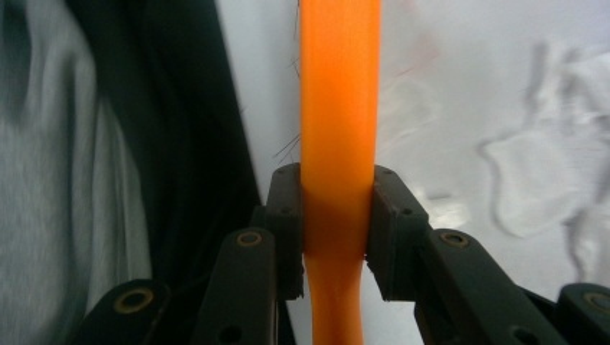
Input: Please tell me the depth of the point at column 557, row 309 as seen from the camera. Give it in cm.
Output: 5.9 centimetres.
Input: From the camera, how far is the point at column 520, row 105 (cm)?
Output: 16.2 centimetres.
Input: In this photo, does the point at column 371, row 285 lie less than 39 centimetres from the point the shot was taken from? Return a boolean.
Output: True
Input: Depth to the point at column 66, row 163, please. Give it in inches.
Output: 8.0 inches.
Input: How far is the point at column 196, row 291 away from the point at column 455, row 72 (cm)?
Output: 16.6 centimetres.
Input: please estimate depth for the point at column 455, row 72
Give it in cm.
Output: 16.8 centimetres.
